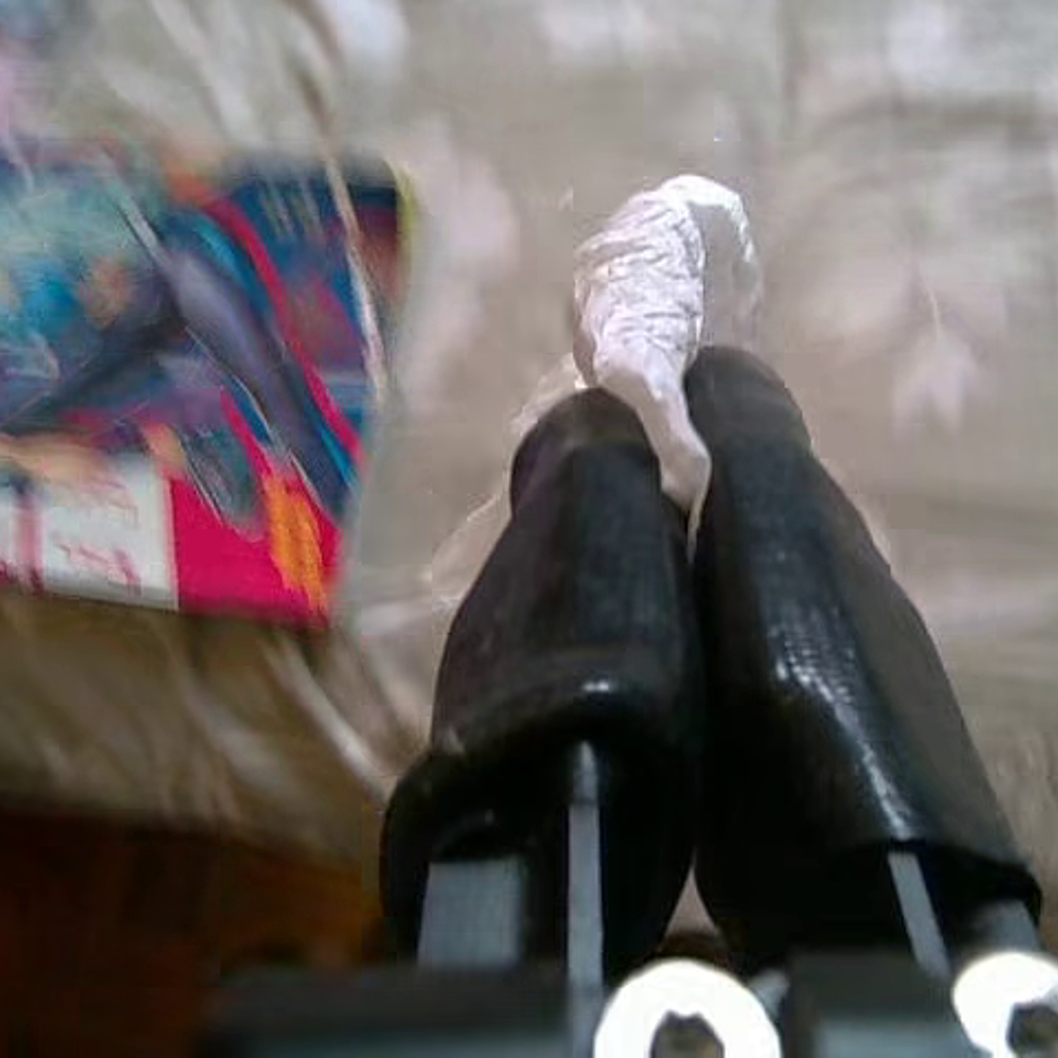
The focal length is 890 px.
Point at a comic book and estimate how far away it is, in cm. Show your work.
Pixel: (166, 325)
Edges: (142, 601), (176, 157)
Size in pixels = √((176 − 142)² + (601 − 157)²) = 445 px
Physical size ≈ 15.3 cm
Distance = focal length × physical size / size in pixels = 890 × 15.3 / 445 = 30.6 cm
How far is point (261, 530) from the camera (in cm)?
27.9
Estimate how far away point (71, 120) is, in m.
0.33
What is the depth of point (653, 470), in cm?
7.2
